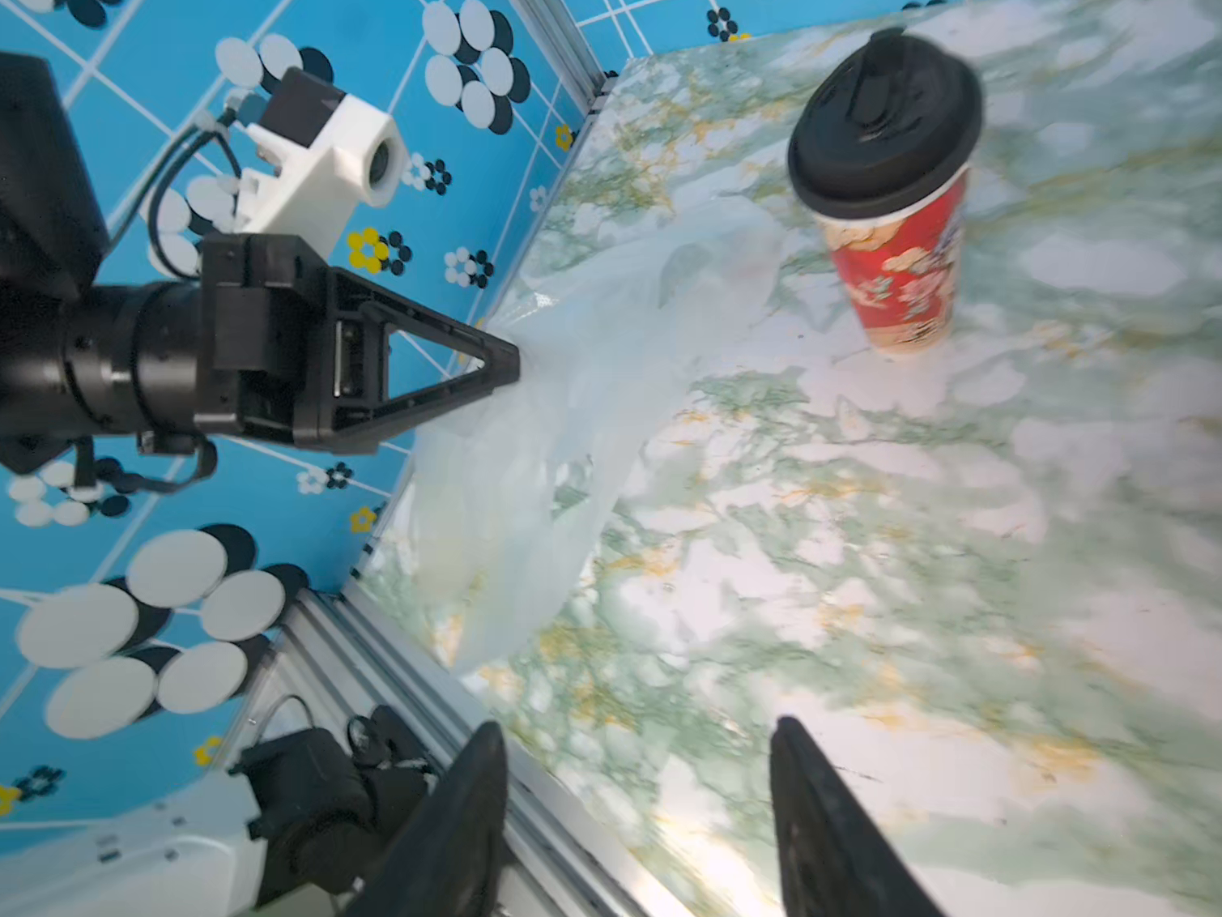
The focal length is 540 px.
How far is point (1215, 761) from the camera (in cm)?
25.3
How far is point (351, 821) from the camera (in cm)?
37.7
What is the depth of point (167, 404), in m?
0.198
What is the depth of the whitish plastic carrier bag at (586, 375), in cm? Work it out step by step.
True size ≈ 45.8 cm
Edges: (424, 614), (700, 209)
Apparent size = √((700 − 424)² + (614 − 209)²) = 490 px
Depth = focal length × true size ÷ apparent size = 540 × 45.8 ÷ 490 = 50.5 cm
